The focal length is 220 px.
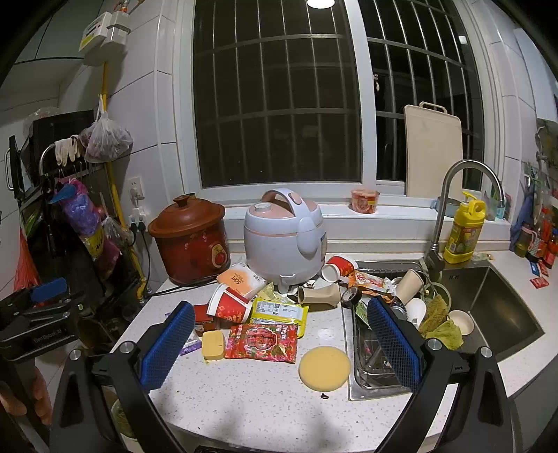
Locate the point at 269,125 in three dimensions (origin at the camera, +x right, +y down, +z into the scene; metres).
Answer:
(-0.047, -0.487, 0.806)

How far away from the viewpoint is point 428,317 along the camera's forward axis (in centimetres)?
42.7

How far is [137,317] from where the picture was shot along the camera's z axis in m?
0.444

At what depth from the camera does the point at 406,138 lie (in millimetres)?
618

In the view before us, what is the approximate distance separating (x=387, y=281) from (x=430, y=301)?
0.460ft

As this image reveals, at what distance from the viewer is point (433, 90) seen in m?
0.596

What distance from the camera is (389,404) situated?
236 millimetres

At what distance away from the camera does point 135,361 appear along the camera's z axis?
61 millimetres

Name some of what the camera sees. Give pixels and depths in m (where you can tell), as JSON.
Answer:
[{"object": "red snack bag", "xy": [262, 342], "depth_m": 0.368}, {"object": "wire rack", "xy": [377, 366]}, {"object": "round yellow sponge", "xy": [324, 368], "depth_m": 0.309}, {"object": "sink", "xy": [495, 314]}, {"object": "yellow-green packet", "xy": [279, 311], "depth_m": 0.427}, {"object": "small yellow box", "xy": [213, 345], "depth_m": 0.364}]

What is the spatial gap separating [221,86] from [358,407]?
3.715 ft

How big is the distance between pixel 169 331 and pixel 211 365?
330 millimetres

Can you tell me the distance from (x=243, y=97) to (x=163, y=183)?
49.4 centimetres

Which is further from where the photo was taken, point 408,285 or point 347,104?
point 347,104

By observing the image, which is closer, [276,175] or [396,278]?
[396,278]

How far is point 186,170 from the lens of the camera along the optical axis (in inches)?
29.07

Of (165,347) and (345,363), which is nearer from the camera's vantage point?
(165,347)

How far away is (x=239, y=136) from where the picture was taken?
84.1 centimetres

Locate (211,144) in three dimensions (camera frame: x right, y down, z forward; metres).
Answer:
(-0.314, -0.442, 0.867)
